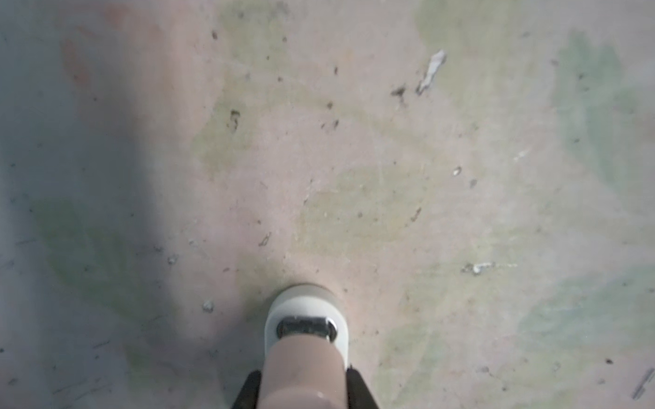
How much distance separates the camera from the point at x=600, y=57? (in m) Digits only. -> 0.091
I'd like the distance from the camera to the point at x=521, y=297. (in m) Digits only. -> 0.109
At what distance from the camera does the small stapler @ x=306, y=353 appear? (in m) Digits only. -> 0.083
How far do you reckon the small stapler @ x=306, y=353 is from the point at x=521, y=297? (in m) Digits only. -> 0.074
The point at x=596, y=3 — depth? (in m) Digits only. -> 0.088
